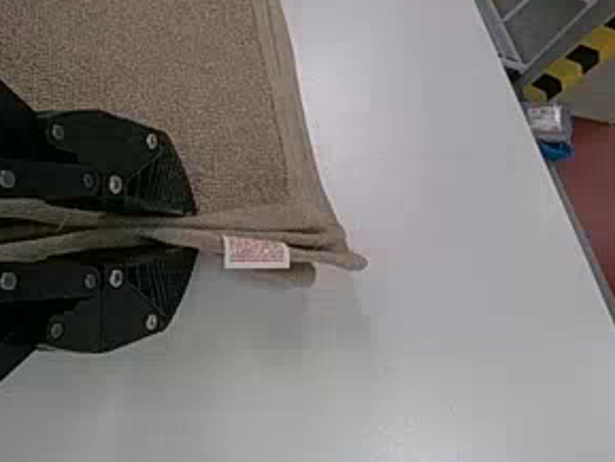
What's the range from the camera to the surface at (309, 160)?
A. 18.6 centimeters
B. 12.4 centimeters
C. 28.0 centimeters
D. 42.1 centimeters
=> C. 28.0 centimeters
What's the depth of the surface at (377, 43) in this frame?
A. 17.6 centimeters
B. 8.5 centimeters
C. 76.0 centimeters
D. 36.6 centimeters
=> D. 36.6 centimeters
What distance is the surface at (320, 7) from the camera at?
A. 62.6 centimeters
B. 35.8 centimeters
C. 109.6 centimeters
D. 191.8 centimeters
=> B. 35.8 centimeters
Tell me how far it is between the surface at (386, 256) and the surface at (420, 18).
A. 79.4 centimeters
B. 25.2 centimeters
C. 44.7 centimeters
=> B. 25.2 centimeters
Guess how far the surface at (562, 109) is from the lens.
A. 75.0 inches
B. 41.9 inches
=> A. 75.0 inches
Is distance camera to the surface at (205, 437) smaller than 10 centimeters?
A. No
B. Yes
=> A. No
